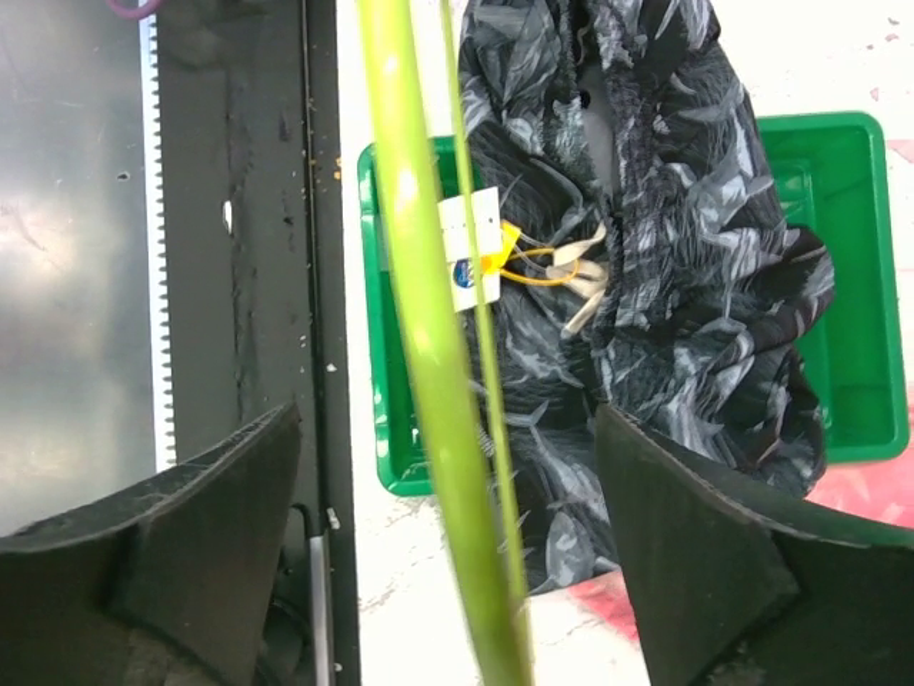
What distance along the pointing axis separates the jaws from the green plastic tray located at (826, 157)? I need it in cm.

Close to 30.4 centimetres.

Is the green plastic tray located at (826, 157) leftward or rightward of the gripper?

For the green plastic tray located at (826, 157), it's right.

